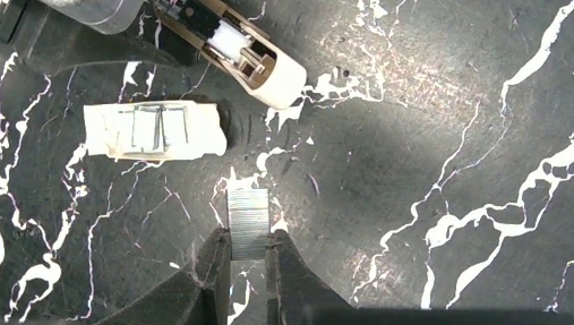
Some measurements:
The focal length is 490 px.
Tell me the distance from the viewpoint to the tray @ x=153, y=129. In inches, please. approx. 10.5 in
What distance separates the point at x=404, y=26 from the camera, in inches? approx. 10.0 in
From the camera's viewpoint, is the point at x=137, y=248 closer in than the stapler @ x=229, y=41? no
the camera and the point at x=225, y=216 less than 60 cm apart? yes
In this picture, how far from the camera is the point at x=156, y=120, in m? approx. 0.266 m
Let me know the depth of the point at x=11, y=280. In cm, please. approx. 30.6 cm
